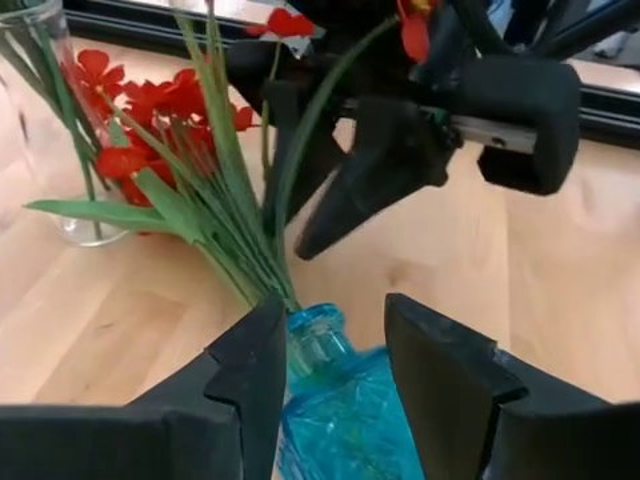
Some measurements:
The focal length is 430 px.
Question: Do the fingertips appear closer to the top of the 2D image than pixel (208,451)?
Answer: yes

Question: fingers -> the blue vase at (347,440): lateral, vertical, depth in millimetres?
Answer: 11 mm to the right, 74 mm down, 35 mm forward

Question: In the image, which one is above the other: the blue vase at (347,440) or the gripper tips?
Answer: the gripper tips

